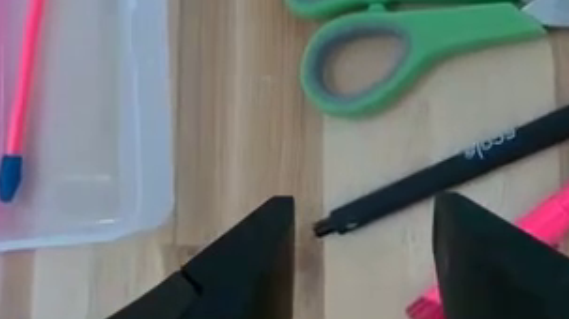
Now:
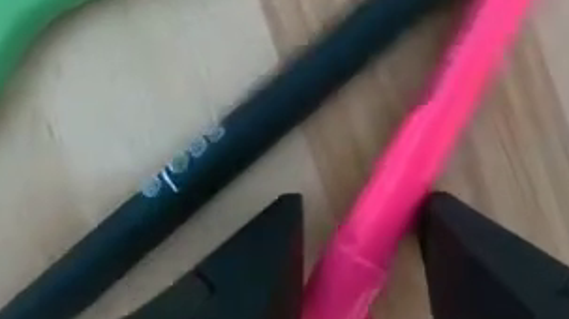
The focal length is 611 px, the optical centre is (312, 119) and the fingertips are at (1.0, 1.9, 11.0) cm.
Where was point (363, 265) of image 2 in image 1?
[563, 214]
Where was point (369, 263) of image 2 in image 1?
[566, 214]
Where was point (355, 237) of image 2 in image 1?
[566, 207]
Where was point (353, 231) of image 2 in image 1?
[567, 204]
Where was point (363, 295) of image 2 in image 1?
[558, 227]
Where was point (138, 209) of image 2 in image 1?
[458, 162]
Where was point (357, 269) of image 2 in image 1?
[559, 215]
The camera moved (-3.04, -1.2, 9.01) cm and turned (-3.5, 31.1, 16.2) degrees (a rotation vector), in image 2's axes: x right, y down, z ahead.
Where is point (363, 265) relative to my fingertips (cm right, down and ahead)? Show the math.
In image 1: (563, 214)
Lens distortion: small
Without the rotation = (563, 214) rotated by (3.5, -31.1, -16.2) degrees = (231, 148)
Disparity in x = 231 - 363 = -132 px
Pixels from centre = 231 - 312 = -81 px
Depth = (focal length × move right - pixels from centre × move ahead) / disparity = (611 × (-3.04) - (-81) × 9.01) / (-132) = (-1857.44 - (-729.81)) / (-132) = -1127.63 / (-132) = 8.5 cm
Right of the camera = (x - centre x) × depth / focal length = (363 - 312) × 8.5 / 611 = 0.7 cm
Down from the camera = (y - centre y) × depth / focal length = (265 - 119) × 8.5 / 611 = 2.0 cm
Offset = (right, down, depth) - fingertips = (0.7, 2.0, 8.5) - (1.0, 1.9, 11.0) = (-0.3, 0.1, -2.5) cm
Would the fingertips close on that exact spot? yes
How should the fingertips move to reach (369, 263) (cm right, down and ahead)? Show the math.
In image 1: (566, 214)
Lens distortion: small
Without the rotation = (566, 214) rotated by (3.5, -31.1, -16.2) degrees = (234, 147)
Disparity in x = 234 - 369 = -135 px
Pixels from centre = 234 - 312 = -78 px
Depth = (focal length × move right - pixels from centre × move ahead) / disparity = (611 × (-3.04) - (-78) × 9.01) / (-135) = (-1857.44 - (-702.78)) / (-135) = -1154.66 / (-135) = 8.6 cm
Right of the camera = (x - centre x) × depth / focal length = (369 - 312) × 8.6 / 611 = 0.8 cm
Down from the camera = (y - centre y) × depth / focal length = (263 - 119) × 8.6 / 611 = 2.0 cm
Offset = (right, down, depth) - fingertips = (0.8, 2.0, 8.6) - (1.0, 1.9, 11.0) = (-0.2, 0.1, -2.4) cm
Would the fingertips close on that exact spot? yes
